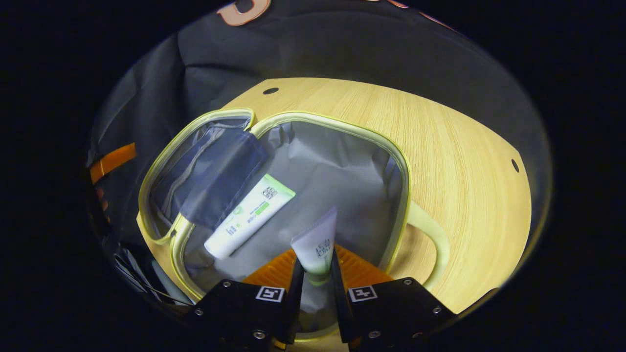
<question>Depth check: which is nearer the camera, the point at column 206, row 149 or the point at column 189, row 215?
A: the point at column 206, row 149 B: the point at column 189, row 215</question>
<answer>B: the point at column 189, row 215</answer>
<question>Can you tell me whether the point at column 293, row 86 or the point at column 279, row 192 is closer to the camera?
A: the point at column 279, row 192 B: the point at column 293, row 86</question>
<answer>A: the point at column 279, row 192</answer>
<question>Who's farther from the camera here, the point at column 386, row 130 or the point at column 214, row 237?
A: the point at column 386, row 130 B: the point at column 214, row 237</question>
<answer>A: the point at column 386, row 130</answer>
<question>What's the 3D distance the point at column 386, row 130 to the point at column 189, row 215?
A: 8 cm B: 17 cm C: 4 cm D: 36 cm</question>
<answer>D: 36 cm</answer>
